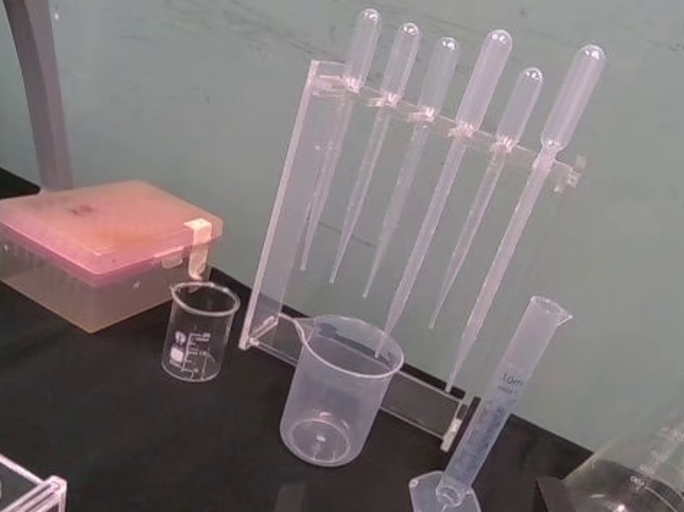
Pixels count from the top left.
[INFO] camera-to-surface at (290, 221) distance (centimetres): 36.2
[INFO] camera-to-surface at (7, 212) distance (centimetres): 35.7
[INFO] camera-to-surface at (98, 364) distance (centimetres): 33.4
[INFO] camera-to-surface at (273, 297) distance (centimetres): 39.0
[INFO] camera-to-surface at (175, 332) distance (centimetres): 33.2
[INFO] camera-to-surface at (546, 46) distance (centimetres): 56.3
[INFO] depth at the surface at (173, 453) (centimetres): 28.8
